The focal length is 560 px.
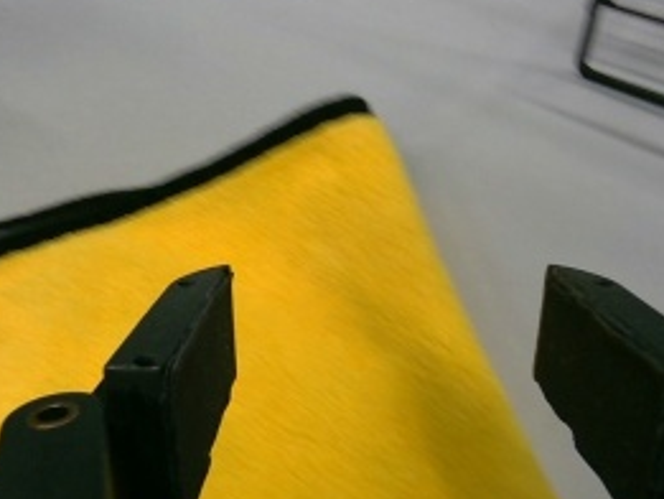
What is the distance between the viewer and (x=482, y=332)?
17.2 cm

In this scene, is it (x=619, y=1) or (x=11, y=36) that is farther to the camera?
(x=11, y=36)

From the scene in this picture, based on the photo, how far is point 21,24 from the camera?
1.018 feet

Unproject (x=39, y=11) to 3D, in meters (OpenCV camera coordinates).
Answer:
(-0.166, -0.135, 0.317)

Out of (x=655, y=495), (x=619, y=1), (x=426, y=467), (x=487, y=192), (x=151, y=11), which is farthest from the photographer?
(x=151, y=11)

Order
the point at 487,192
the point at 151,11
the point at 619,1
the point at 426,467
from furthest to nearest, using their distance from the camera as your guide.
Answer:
the point at 151,11, the point at 619,1, the point at 487,192, the point at 426,467

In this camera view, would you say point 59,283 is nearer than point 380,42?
Yes

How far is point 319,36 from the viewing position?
273mm

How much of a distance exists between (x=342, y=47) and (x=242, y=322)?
0.505 feet

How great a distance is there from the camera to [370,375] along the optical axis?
0.158 meters

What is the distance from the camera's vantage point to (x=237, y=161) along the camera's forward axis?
0.212 metres

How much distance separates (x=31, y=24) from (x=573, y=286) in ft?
1.076

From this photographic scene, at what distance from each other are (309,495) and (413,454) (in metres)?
0.029

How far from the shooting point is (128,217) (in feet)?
0.675

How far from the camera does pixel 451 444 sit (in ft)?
0.471

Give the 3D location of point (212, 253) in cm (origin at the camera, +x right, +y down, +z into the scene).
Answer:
(-4.1, 0.1, 19.1)

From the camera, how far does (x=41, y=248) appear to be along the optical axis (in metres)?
0.200

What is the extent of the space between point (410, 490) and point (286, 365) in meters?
0.049

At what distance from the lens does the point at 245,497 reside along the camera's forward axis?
142 mm

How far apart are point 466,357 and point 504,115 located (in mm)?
117

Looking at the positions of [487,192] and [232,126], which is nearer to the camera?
[487,192]

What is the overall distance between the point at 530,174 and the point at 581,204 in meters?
0.022

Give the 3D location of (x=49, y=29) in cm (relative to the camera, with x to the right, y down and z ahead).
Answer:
(-15.3, -11.9, 30.4)
